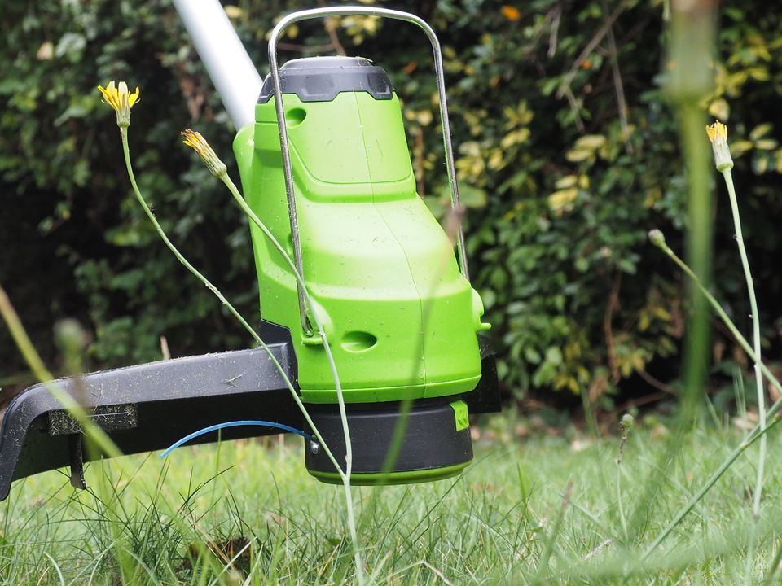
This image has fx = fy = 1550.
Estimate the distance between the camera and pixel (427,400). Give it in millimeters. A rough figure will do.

922 mm.

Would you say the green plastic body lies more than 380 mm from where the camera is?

Yes.

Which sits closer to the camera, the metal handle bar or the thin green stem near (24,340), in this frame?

The thin green stem.

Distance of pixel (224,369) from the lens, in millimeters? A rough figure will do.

934 mm.

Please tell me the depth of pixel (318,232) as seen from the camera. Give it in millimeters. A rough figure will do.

948 mm.

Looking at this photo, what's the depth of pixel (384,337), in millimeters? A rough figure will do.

909 mm.

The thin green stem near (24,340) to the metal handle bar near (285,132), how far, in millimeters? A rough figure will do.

331 mm.

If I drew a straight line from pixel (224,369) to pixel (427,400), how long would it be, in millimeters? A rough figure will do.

123 mm.

